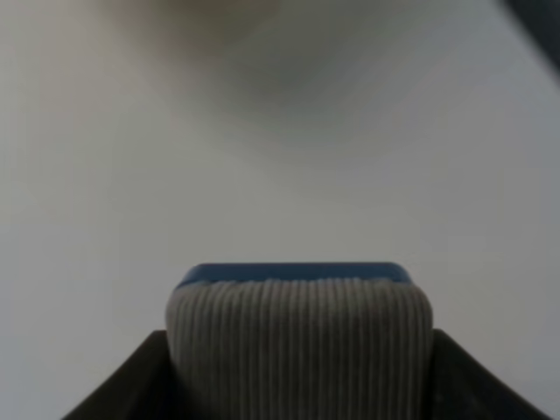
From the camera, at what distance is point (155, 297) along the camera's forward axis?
28.1 centimetres

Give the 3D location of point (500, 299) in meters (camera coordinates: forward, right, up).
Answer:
(0.319, 0.134, -0.052)

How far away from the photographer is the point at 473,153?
0.31 metres

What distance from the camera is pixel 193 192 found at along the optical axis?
28.2cm

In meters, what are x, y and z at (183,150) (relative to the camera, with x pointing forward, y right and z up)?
(0.280, -0.050, 0.034)

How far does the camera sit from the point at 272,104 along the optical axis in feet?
0.94

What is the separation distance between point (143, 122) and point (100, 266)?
0.08 m

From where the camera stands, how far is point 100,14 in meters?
0.27

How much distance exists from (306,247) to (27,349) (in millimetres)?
153

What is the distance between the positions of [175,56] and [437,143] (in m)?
0.15

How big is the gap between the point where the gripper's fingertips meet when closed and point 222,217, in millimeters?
172

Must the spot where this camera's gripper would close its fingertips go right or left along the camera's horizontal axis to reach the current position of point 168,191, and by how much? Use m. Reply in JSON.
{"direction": "left", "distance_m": 0.063}

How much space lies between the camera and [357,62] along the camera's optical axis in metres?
0.29

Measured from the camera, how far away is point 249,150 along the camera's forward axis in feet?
0.94

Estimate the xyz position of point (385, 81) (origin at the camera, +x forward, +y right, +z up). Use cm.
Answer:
(29.8, 6.0, 7.4)

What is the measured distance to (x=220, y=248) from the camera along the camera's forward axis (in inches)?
11.27

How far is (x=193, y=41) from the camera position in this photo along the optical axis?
0.909ft

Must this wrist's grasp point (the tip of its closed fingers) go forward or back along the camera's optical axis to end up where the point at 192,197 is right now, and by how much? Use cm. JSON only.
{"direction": "forward", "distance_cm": 16.2}

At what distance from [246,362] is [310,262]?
21.4 cm

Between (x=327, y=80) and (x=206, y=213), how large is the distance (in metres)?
0.10

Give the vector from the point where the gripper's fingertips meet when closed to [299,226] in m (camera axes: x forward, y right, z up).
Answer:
(0.174, 0.007, 0.024)

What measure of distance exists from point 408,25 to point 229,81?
0.11 meters
